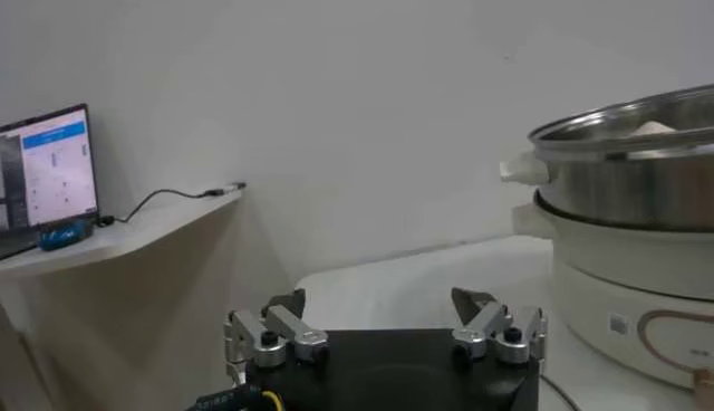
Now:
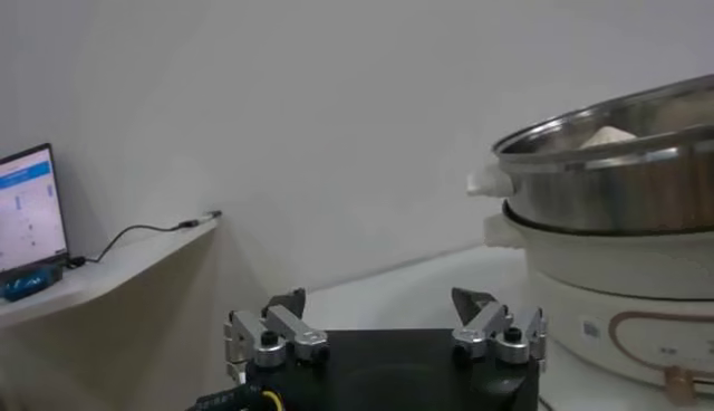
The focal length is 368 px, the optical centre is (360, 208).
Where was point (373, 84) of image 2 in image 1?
[407, 64]
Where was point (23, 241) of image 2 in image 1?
[57, 197]
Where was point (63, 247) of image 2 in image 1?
[93, 206]
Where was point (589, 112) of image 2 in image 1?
[635, 105]
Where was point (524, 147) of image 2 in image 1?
[564, 136]
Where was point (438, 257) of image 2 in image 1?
[458, 245]
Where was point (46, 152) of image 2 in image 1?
[82, 112]
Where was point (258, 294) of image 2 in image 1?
[276, 269]
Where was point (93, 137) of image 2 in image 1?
[127, 101]
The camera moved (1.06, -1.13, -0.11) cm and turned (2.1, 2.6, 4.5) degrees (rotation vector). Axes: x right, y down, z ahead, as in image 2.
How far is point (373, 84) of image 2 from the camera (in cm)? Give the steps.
Same point in image 1: (407, 64)
Lens distortion: small
Without the rotation = (407, 64) rotated by (-2.1, -2.6, -4.5) degrees = (379, 77)
Parallax in y = 77 − 84 = -7 px, too small to triangulate
Depth by eye ≈ 67.5 cm
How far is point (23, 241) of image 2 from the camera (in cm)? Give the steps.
Same point in image 1: (57, 197)
Lens distortion: small
Without the rotation = (57, 197) rotated by (-2.1, -2.6, -4.5) degrees = (28, 236)
Parallax in x = 28 − 23 = 5 px, too small to triangulate
Depth by eye ≈ 73.5 cm
